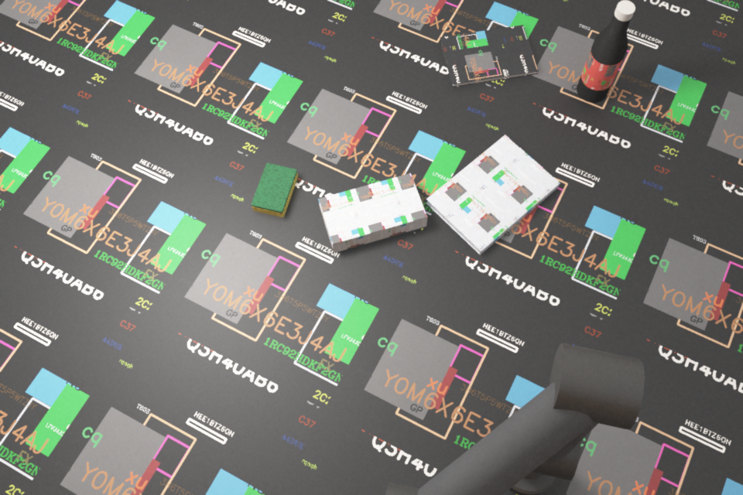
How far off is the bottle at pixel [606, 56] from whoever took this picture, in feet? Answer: 4.4 feet
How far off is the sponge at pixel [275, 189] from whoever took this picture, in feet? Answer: 4.5 feet
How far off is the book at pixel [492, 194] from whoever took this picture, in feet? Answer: 4.5 feet
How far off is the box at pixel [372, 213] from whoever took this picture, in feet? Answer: 4.4 feet
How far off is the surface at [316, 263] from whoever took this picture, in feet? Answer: 4.4 feet
